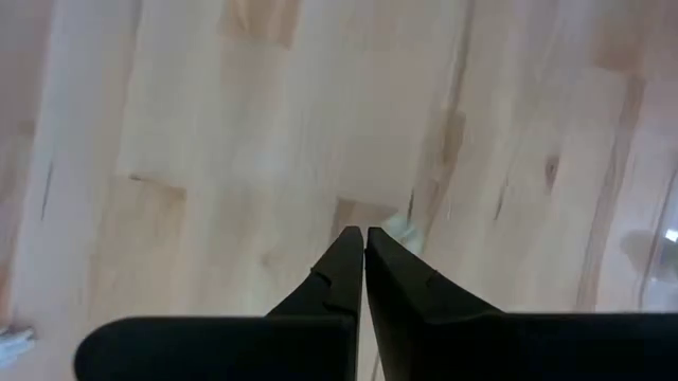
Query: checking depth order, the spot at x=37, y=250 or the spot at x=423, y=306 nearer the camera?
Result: The spot at x=423, y=306 is the nearer one.
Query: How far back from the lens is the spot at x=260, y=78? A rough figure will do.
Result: Maybe 200 mm.
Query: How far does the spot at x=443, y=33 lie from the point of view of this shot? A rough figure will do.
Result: Estimated at 204 mm.
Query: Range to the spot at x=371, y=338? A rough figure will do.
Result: It's about 214 mm away.
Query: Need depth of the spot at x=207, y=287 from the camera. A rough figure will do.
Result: It's about 206 mm away.
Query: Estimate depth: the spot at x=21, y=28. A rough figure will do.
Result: The depth is 190 mm.
